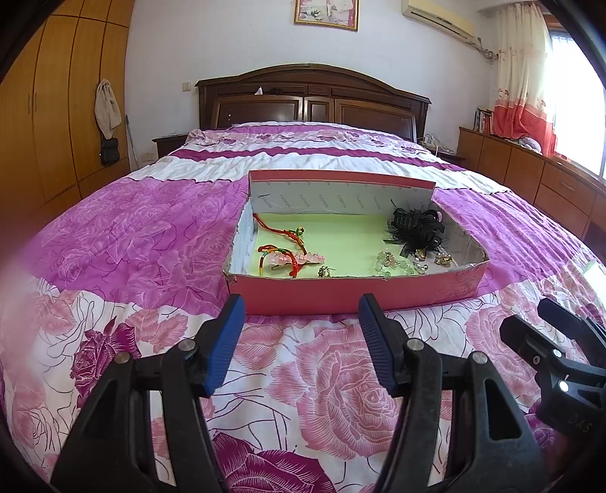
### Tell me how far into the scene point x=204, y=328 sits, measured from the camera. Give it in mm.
88 millimeters.

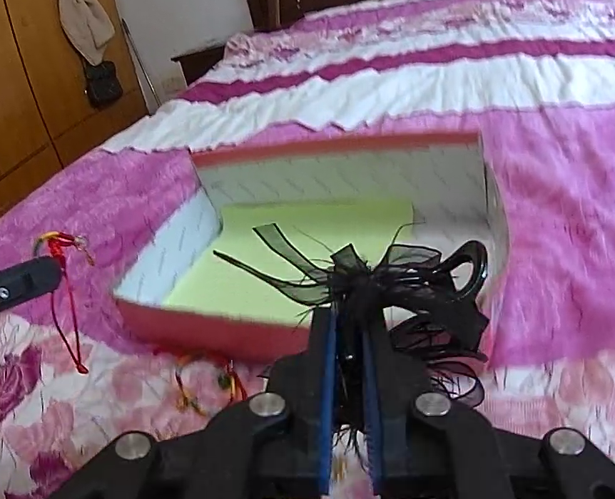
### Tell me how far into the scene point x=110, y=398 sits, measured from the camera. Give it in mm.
287 millimeters.

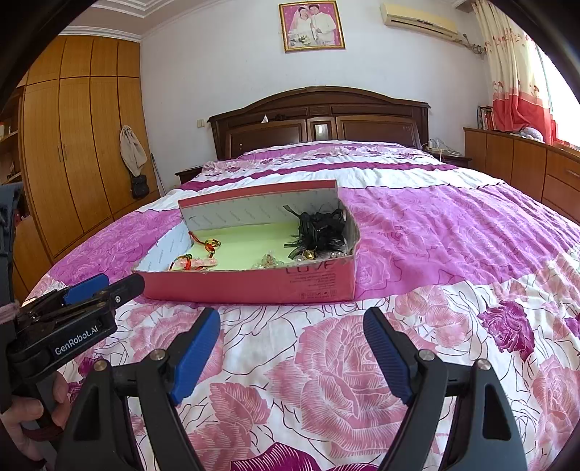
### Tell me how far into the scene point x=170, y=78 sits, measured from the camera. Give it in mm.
1552 millimeters.

